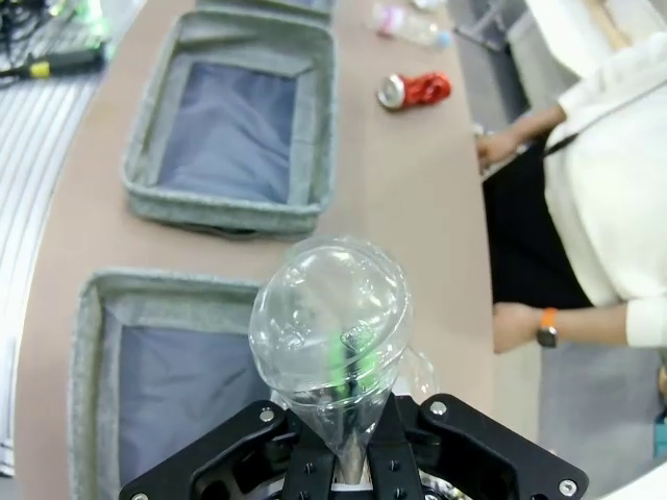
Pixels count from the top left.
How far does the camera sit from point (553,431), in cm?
137.8cm
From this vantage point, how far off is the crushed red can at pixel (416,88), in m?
0.542m
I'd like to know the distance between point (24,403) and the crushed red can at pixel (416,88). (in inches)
26.3in
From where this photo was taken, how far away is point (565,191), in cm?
50.5cm
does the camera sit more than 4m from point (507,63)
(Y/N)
N
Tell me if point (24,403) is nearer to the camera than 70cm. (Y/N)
Y
